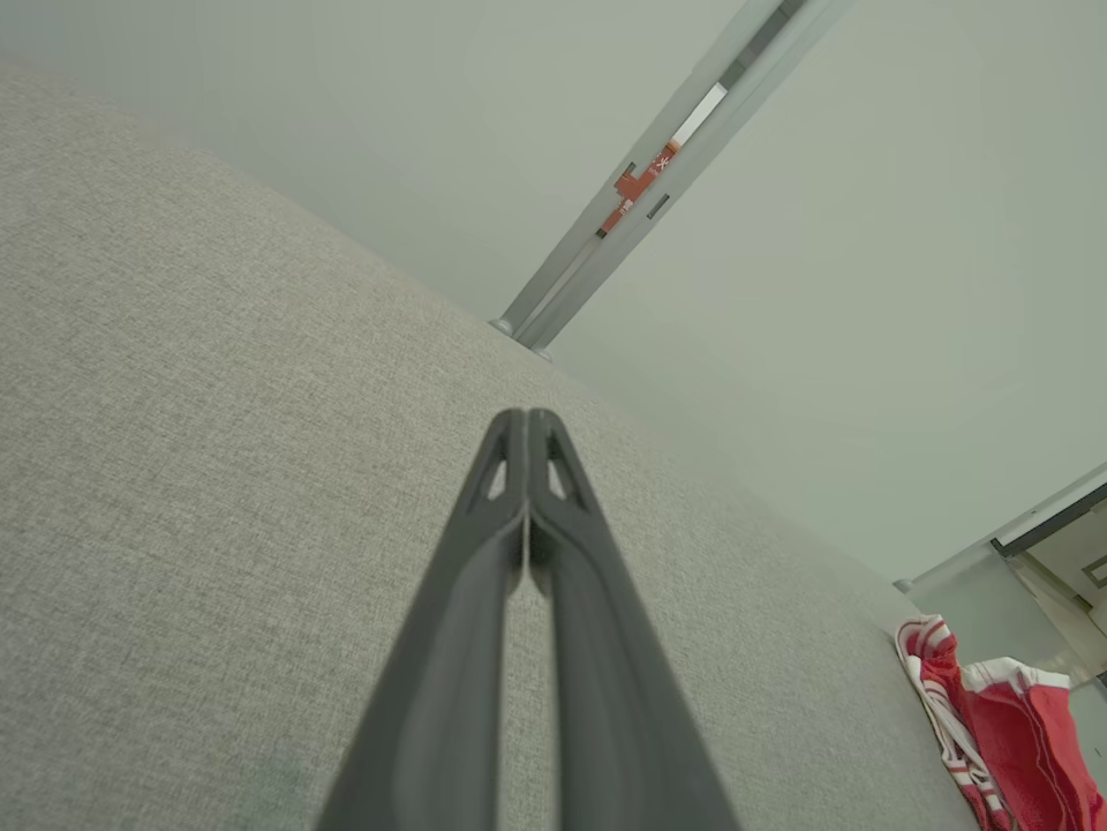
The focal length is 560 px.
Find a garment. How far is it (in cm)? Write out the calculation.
Location: (992, 728)
Edge pixels: (941, 754), (1070, 700)
Size in pixels = √((1070 − 941)² + (754 − 700)²) = 140 px
Real size ≈ 10.0 cm
Distance = focal length × real size / size in pixels = 560 × 10.0 / 140 = 40.0 cm
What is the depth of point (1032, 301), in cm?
75.7
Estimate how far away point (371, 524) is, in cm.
22.9
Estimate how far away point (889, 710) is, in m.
0.388
